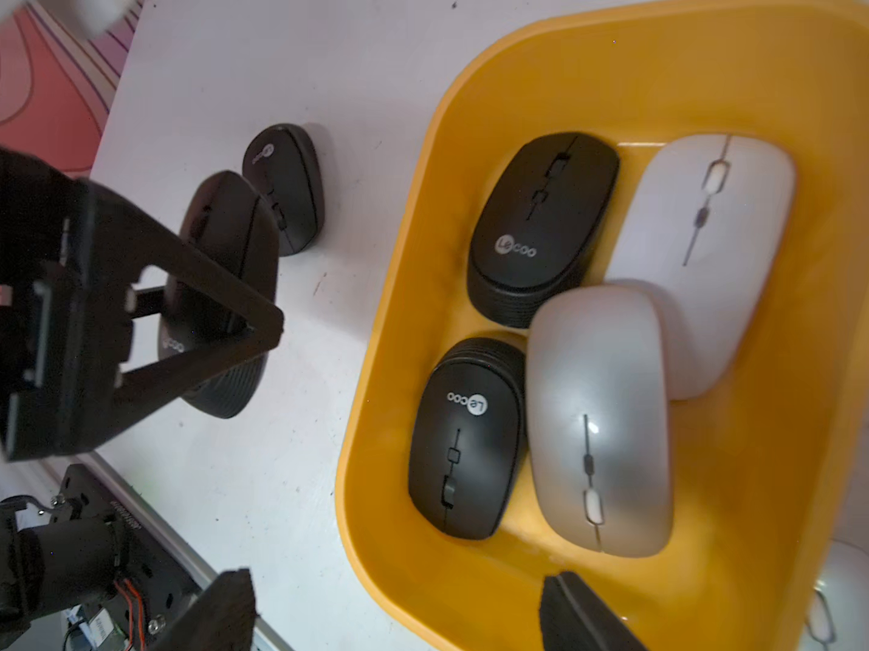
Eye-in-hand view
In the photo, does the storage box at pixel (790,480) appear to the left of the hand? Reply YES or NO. NO
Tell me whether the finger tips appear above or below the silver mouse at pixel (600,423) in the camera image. below
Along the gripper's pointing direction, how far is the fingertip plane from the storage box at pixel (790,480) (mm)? 41 mm
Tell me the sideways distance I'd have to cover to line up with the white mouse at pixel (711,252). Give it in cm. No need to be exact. 13 cm to the right
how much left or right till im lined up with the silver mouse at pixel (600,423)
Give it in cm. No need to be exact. 8 cm to the right
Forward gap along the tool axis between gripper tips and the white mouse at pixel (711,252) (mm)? 112 mm
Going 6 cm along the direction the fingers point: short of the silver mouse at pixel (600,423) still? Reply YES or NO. YES
